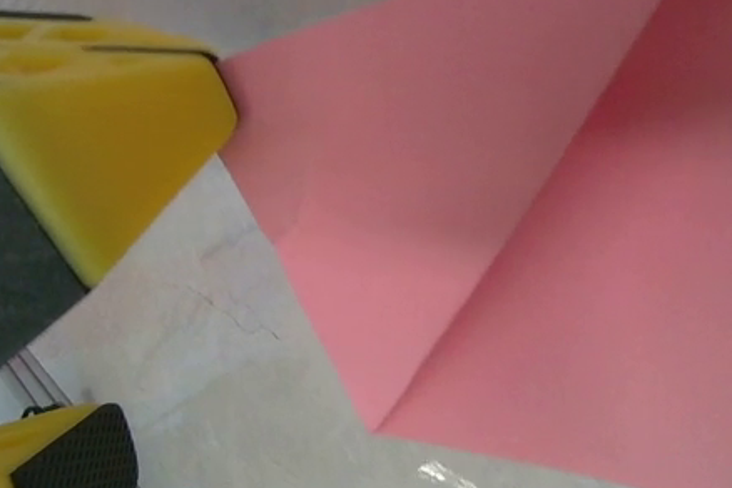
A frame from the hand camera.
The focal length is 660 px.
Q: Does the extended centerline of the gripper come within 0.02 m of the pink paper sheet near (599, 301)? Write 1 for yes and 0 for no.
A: 0
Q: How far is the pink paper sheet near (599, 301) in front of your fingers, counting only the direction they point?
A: 0.046 m forward.
